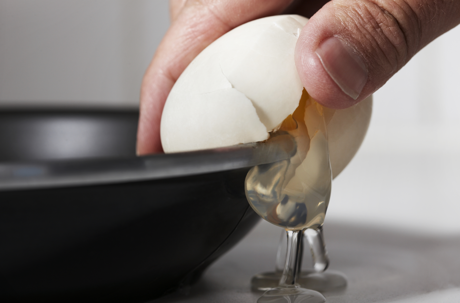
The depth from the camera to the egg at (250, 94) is 7.6 inches.
